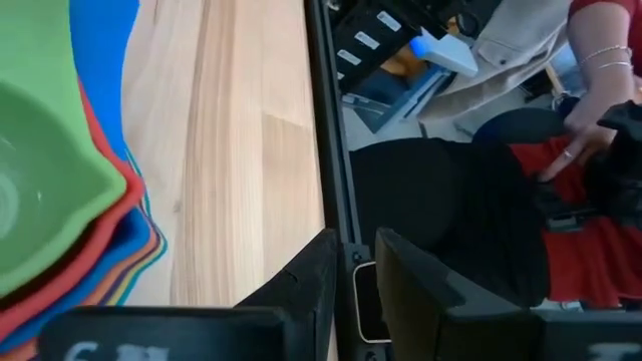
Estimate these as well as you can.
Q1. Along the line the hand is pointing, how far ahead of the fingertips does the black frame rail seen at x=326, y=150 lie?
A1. 5.9 in

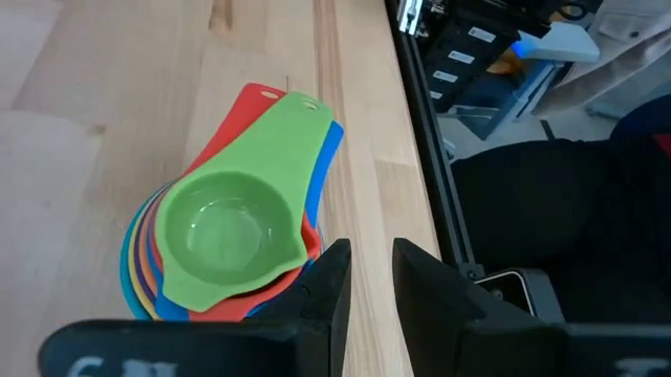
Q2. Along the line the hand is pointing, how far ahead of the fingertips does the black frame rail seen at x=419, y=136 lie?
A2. 9.0 in

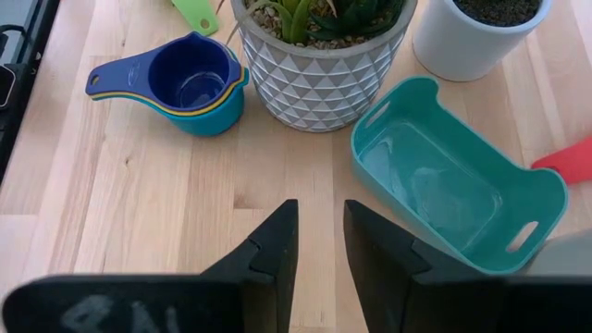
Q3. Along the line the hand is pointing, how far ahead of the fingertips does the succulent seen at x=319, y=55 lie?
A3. 4.0 in

